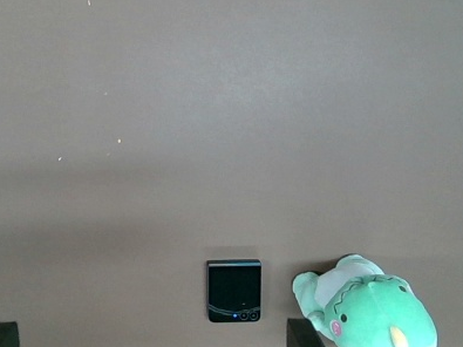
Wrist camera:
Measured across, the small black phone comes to 3 inches.
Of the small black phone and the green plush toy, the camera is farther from the small black phone.
